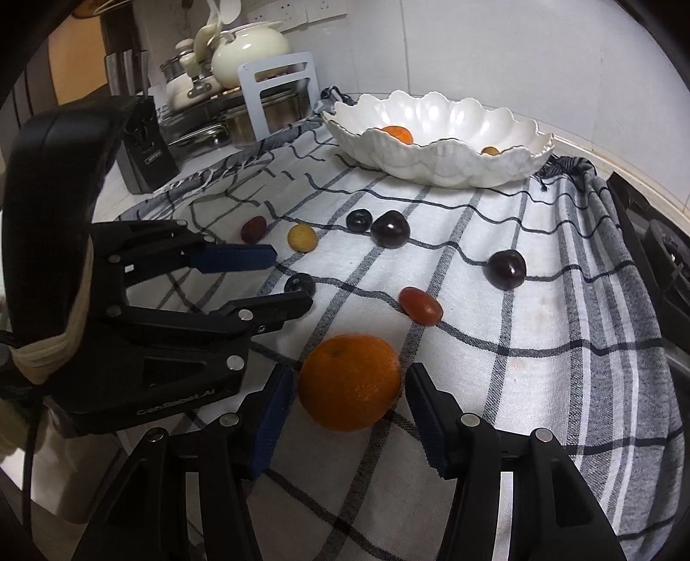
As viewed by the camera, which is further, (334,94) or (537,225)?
(334,94)

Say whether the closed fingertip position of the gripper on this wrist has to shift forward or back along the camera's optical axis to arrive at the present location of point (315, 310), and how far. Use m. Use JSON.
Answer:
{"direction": "forward", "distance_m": 0.041}

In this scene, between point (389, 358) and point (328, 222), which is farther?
point (328, 222)

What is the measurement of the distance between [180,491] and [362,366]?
80 millimetres

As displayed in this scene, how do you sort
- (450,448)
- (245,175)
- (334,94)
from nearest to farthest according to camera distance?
(450,448) < (245,175) < (334,94)

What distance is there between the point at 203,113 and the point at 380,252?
0.74 metres

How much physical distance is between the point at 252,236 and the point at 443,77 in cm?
41.3

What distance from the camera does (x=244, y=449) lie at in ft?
0.21

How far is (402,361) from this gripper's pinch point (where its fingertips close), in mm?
30

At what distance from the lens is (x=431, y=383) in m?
0.10

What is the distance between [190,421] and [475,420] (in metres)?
0.15

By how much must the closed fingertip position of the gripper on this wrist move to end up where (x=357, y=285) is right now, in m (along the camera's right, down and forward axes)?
(0.005, -0.044, 0.049)

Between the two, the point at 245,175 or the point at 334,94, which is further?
the point at 334,94

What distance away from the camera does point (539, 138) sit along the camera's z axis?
0.726ft

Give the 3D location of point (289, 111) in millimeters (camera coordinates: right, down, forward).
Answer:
(-114, -355, 409)

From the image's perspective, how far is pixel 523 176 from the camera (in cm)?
20.4

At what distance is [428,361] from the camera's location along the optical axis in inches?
5.42

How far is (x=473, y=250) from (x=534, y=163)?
0.13 metres

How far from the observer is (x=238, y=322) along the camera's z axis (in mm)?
108

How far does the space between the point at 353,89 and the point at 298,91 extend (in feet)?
0.36

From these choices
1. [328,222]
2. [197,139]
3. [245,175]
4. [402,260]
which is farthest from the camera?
[197,139]

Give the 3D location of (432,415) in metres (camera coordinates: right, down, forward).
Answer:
(0.028, 0.040, 0.080)

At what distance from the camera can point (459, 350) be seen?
139 millimetres

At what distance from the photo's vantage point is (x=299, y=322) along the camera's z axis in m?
0.17

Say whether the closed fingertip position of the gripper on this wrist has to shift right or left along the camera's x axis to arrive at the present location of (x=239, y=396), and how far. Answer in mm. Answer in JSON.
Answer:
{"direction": "left", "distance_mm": 64}

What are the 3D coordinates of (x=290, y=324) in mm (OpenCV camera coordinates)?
(-37, 17, 165)

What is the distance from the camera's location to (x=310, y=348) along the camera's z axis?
15.2cm
